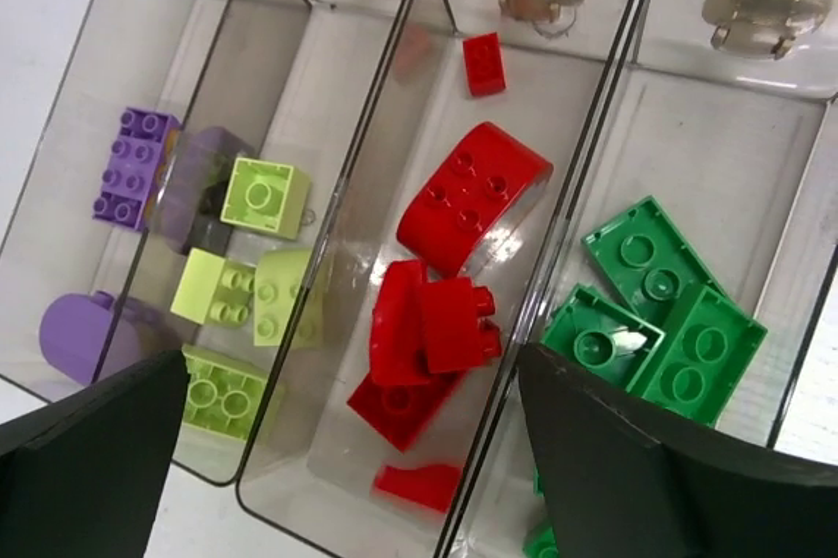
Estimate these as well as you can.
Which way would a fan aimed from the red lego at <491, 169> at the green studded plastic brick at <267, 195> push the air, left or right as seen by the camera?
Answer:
Left.
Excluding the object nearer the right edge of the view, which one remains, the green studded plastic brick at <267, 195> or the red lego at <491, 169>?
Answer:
The green studded plastic brick.
